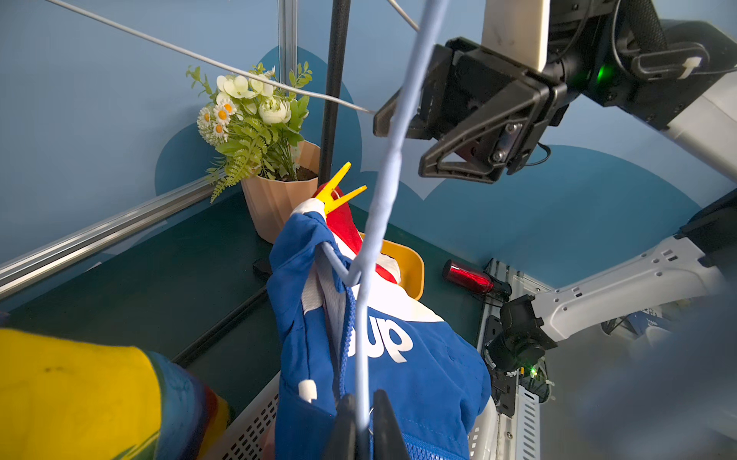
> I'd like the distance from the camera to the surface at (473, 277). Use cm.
64 centimetres
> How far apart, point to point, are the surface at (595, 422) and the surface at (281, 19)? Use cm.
103 centimetres
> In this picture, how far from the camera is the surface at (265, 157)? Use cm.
46 centimetres
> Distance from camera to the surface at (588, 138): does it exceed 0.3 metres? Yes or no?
yes
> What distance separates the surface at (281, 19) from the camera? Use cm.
61 centimetres
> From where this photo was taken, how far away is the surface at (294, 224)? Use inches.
6 inches
